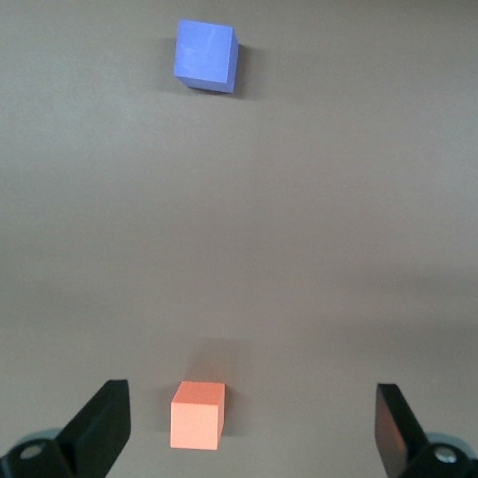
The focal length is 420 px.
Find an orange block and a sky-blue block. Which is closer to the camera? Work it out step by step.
Orange block: at (198, 401), depth ≈ 53.3 cm
Sky-blue block: at (206, 47), depth ≈ 45.1 cm
Comparison: 45.1 < 53.3
Closer to the camera: sky-blue block
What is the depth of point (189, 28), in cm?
44.7
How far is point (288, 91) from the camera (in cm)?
51.5
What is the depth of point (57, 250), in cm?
54.5
